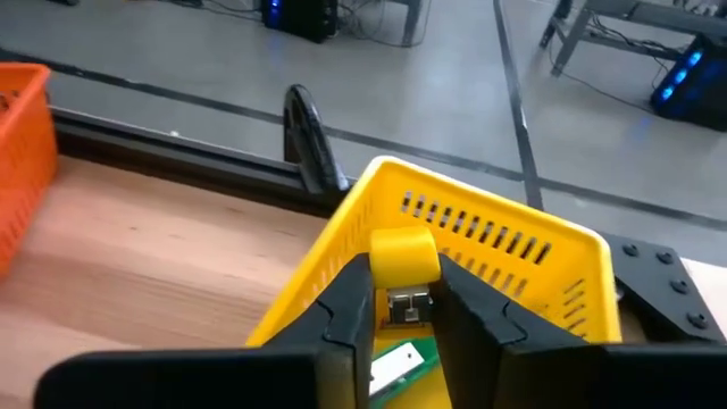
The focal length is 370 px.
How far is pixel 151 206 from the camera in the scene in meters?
0.212

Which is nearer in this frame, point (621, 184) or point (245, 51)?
point (621, 184)

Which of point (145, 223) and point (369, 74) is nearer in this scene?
point (145, 223)

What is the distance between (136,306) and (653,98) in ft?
10.439

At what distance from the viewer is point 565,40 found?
2639 mm

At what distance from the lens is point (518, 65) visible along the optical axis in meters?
2.758

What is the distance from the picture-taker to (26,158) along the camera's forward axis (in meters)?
0.173

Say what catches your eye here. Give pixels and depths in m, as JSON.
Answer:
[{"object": "yellow stapler", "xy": [403, 267], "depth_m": 0.094}, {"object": "yellow basket", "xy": [500, 244], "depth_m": 0.183}]

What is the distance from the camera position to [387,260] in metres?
0.095

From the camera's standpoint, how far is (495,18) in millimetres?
3368

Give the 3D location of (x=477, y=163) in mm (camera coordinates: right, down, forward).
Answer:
(509, -203, 1777)

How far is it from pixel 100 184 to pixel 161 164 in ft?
0.118

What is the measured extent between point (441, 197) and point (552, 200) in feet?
5.480

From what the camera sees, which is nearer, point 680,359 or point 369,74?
point 680,359

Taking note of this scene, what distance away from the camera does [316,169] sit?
21.7 centimetres

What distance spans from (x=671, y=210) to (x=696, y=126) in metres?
1.175

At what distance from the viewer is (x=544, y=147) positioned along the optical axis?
197.7 cm

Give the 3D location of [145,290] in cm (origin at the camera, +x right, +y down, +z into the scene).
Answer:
(-10.8, 4.1, 17.5)
